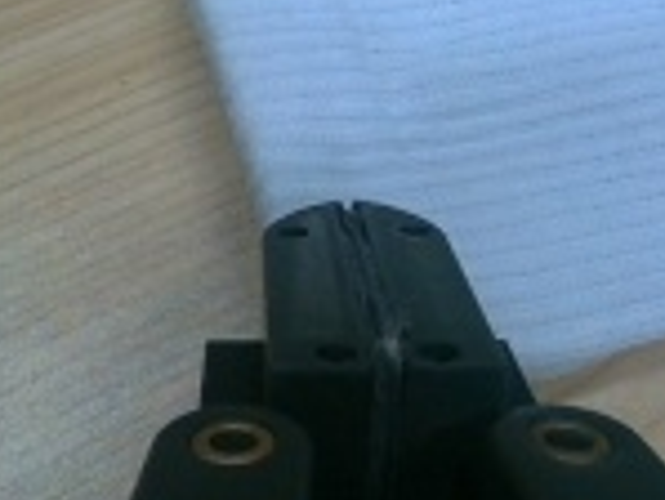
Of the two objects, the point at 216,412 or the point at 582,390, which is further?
the point at 582,390

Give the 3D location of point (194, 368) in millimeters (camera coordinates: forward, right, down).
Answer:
(115, -17, 14)

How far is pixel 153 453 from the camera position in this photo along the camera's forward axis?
70 millimetres

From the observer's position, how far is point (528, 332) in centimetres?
10.0

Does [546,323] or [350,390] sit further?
[546,323]

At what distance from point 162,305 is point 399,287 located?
41mm

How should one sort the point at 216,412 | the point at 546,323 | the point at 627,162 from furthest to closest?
the point at 627,162 > the point at 546,323 > the point at 216,412

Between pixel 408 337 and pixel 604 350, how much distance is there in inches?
1.50

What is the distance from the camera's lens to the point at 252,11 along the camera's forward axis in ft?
0.430

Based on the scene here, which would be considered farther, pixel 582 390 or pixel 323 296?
pixel 582 390

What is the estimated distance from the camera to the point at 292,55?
119 mm

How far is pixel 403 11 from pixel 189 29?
1.23 inches

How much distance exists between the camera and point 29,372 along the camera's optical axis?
0.374 ft

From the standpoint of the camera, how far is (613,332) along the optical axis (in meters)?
0.113

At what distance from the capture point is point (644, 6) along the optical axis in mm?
134

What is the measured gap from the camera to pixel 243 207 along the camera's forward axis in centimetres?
11.9

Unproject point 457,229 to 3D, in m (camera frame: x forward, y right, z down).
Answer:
(0.106, 0.013, -0.002)

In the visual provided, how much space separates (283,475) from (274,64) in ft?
0.211

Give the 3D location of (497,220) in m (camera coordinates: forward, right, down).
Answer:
(0.107, 0.018, -0.003)

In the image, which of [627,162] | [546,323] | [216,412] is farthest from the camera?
[627,162]

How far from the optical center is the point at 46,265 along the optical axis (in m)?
0.120

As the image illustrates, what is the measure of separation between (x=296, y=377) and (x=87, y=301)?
1.99 inches
